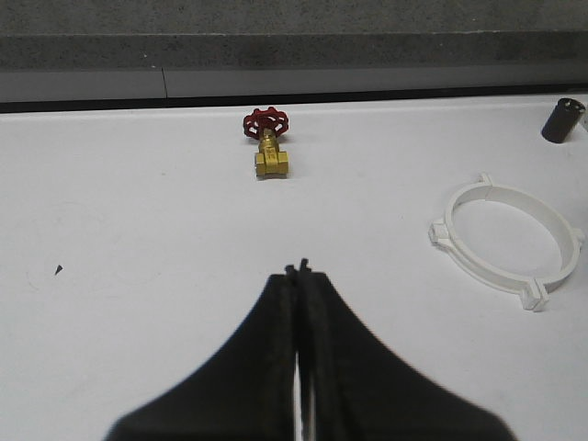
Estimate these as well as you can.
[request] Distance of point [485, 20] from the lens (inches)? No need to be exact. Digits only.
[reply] 21
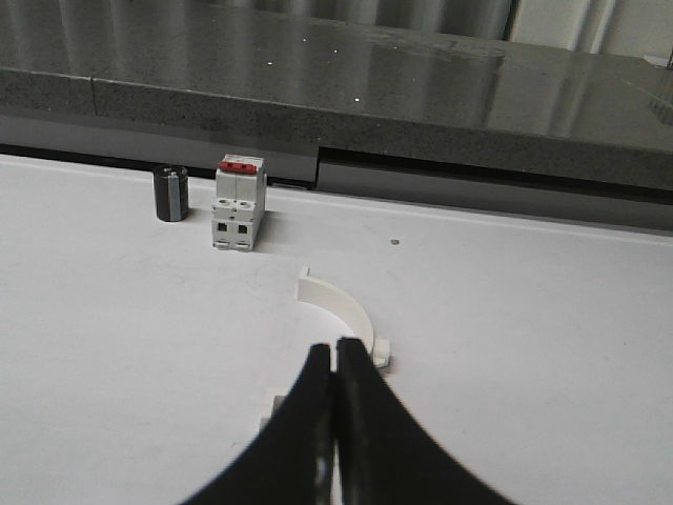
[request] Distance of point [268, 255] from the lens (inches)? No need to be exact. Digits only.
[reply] 18
